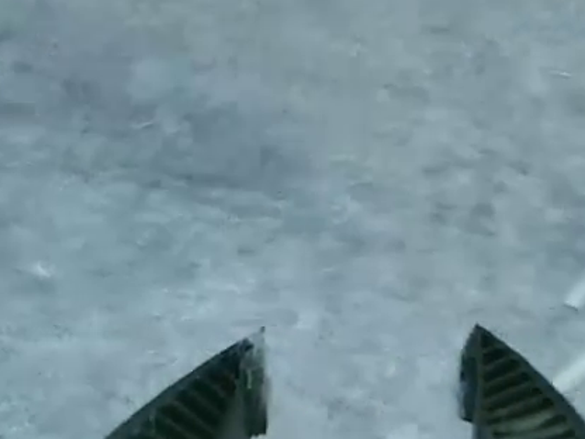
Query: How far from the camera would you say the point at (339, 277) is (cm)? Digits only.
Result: 17.7
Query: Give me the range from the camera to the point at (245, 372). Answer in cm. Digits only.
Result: 12.0
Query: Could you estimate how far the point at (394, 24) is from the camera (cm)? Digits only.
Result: 17.5
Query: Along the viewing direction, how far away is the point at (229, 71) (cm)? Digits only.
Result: 18.3
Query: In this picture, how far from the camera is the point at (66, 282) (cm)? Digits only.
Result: 19.0
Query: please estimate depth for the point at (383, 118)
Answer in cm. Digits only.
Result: 17.5
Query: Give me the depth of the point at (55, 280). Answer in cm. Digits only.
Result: 19.1
